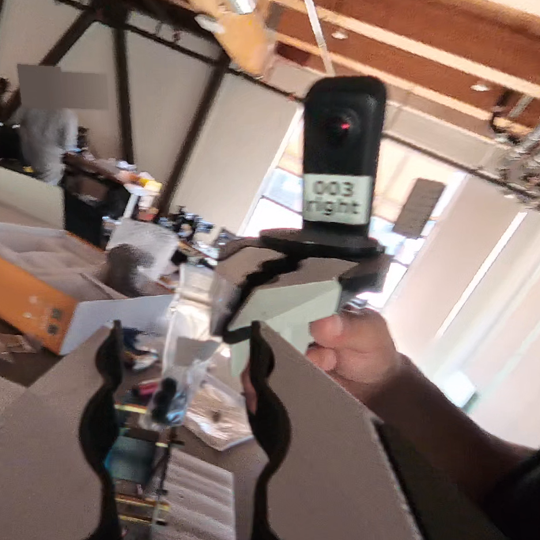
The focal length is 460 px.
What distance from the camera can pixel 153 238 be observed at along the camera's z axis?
3.044 ft

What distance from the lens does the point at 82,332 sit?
641 millimetres

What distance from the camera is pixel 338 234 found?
1.004 feet

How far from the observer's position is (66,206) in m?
2.67

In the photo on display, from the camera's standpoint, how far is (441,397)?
1.136 feet

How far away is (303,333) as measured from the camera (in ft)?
0.74

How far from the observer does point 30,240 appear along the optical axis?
846 millimetres

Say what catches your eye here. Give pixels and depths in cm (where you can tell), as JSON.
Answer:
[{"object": "clear plastic bag", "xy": [173, 391]}, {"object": "white ribbed foam sheet", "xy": [196, 535], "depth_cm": 39.8}]

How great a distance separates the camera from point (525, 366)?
13.467 ft
